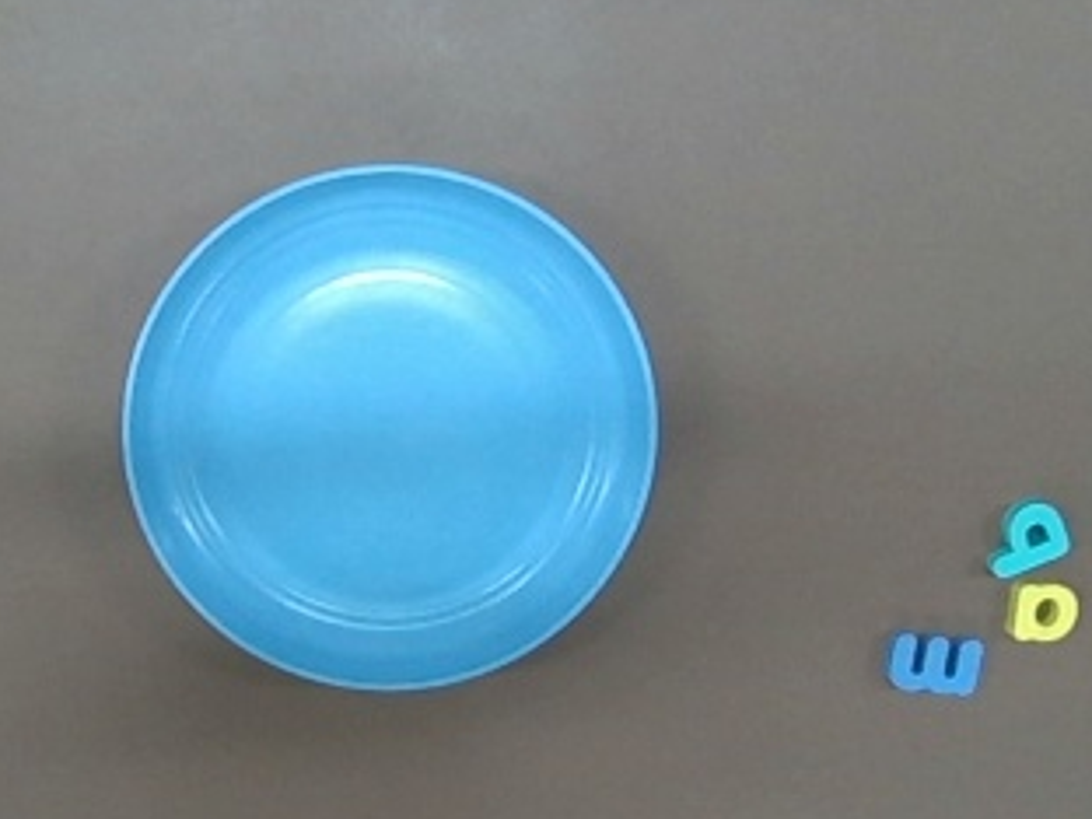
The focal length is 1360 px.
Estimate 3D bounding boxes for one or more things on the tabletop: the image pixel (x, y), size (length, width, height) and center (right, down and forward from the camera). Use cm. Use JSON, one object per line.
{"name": "blue plate", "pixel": [386, 425], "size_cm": [19.2, 19.1, 2.2], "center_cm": [-5.9, 0.8, 51.2]}

